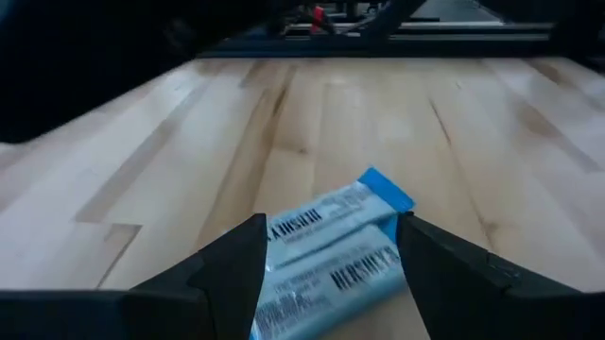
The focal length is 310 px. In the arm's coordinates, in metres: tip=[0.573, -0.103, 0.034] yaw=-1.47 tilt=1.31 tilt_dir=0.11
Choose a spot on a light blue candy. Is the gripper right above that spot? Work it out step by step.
Light blue candy: at (330, 250)
Spot straight below the gripper: (330, 283)
Offset right in the picture ≈ 0.001 m
Offset up in the picture ≈ 0.017 m
Picture right, in the arm's axes = (cos(yaw), sin(yaw)) = (cos(-1.47), sin(-1.47)) = (0.101, -0.995)
Picture up, in the arm's axes = (-sin(yaw), cos(yaw)) = (0.995, 0.101)
Move = offset right × picture right + offset up × picture up = 0.001 × (0.101, -0.995) + 0.017 × (0.995, 0.101) = (0.017, 0.001) m
Goal = tip + move = (0.573, -0.103) + (0.017, 0.001) = (0.590, -0.102) m
Length of the move = √(0.017² + 0.001²) = 0.017 m
Lined up (within 0.02 m)? 0.017 < 0.02, so yes
